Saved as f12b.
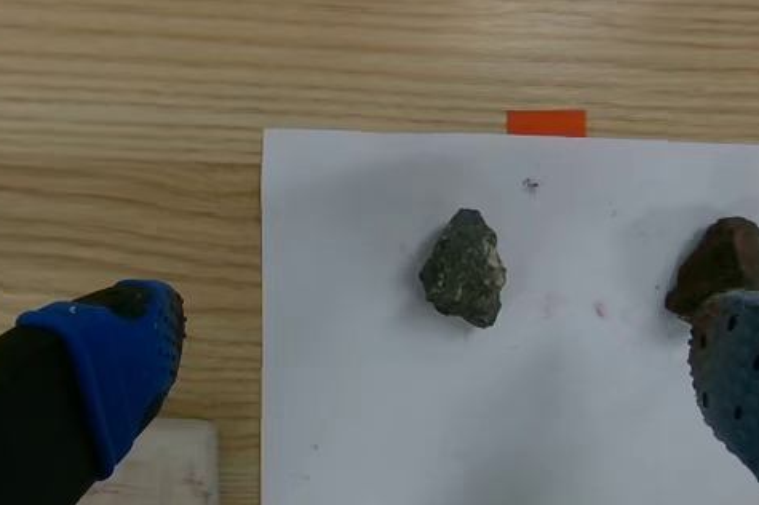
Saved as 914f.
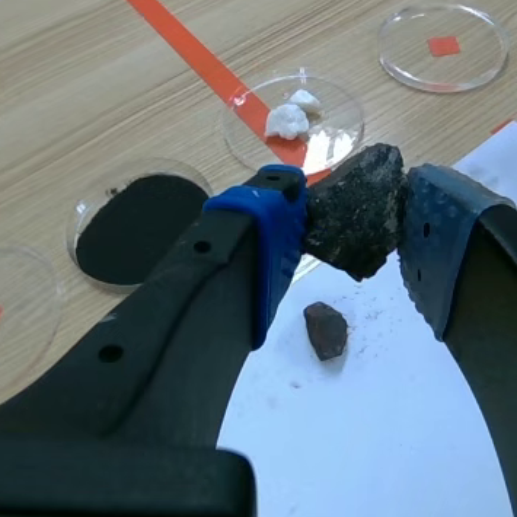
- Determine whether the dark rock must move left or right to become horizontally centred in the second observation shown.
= left
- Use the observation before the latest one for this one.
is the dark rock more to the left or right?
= right
